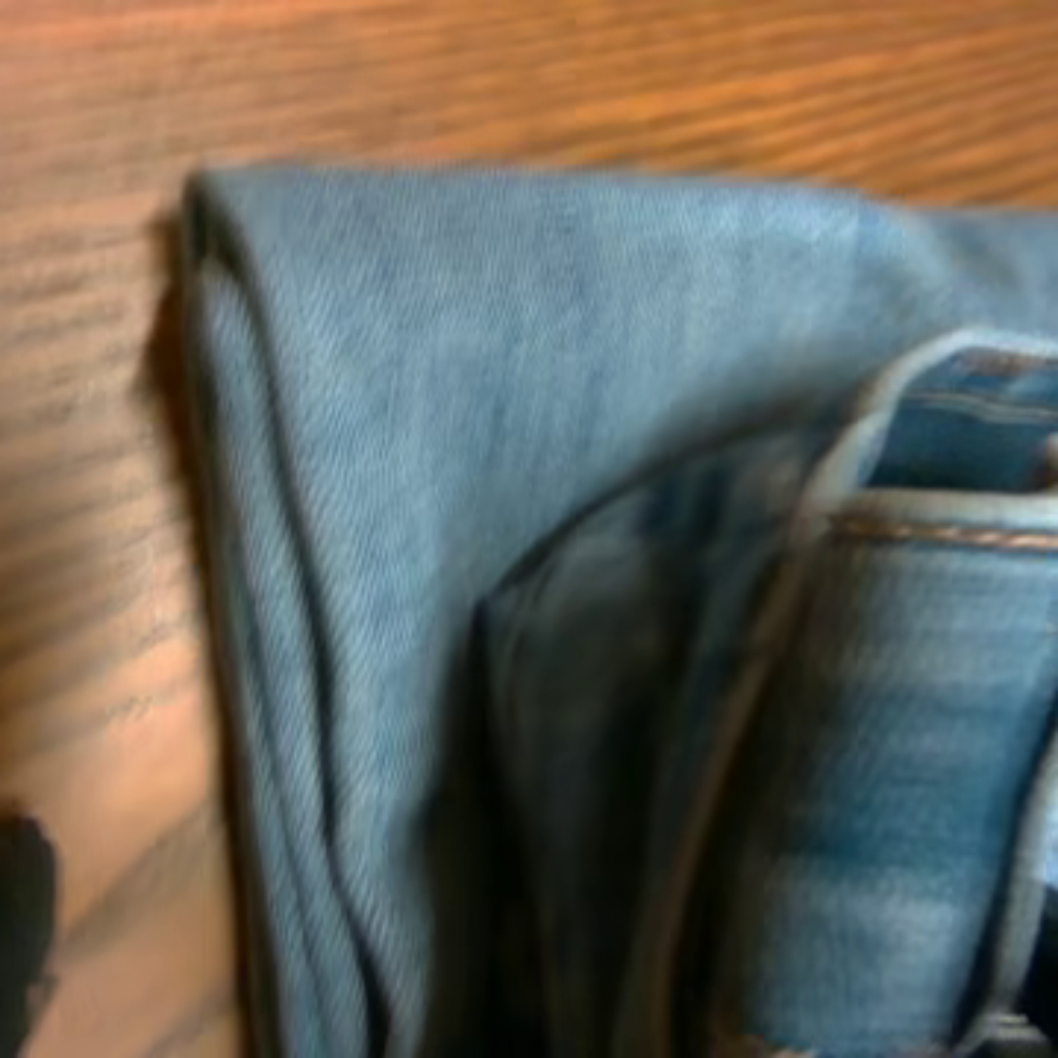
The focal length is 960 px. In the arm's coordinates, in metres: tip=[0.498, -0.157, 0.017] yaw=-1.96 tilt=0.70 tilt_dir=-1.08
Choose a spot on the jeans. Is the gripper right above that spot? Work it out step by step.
Jeans: pixel (486, 339)
Spot straight below the gripper: (416, 836)
Offset right in the image: about 0.006 m
Offset up in the image: about 0.057 m
Image right, in the arm's axes = (cos(yaw), sin(yaw)) = (cos(-1.96), sin(-1.96)) = (-0.379, -0.925)
Image up, in the arm's axes = (-sin(yaw), cos(yaw)) = (0.925, -0.379)
Move = offset right * image right + offset up * image up = 0.006 * (-0.379, -0.925) + 0.057 * (0.925, -0.379) = (0.050, -0.027) m
Target = tip + move = (0.498, -0.157) + (0.050, -0.027) = (0.548, -0.184) m
Distance to move = sqrt(0.050^2 + (-0.027)^2) = 0.057 m
Lined up (within 0.02 m)? 0.057 >= 0.02, so no
